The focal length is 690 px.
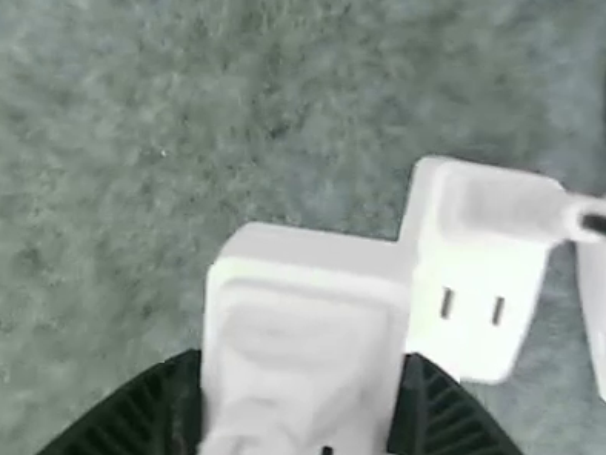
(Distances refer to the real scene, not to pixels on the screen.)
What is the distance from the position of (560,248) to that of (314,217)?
0.206 ft

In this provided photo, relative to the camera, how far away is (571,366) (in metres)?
0.18

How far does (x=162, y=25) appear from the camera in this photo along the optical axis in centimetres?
15.9

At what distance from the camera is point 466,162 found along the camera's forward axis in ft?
0.52

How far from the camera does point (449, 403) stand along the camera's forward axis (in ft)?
0.37

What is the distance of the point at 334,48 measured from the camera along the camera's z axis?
16.3 cm

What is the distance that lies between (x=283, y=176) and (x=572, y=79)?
0.07m

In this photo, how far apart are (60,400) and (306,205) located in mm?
81

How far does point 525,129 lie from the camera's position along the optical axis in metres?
0.17

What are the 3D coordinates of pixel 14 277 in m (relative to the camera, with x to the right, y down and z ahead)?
(-0.071, 0.012, 0.168)

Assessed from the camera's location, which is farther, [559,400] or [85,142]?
[559,400]

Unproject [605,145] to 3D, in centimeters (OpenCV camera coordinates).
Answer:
(7.3, -2.0, 17.2)

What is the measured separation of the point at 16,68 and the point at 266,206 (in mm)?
65

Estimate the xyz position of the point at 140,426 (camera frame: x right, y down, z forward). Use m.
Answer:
(-0.025, 0.030, 0.103)

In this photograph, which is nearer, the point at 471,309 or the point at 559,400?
the point at 471,309

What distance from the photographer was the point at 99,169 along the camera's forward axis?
165mm

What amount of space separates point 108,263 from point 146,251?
1.0 centimetres

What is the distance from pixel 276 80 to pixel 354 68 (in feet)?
0.06

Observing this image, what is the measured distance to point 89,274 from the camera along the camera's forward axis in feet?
0.56

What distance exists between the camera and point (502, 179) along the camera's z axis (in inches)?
5.97
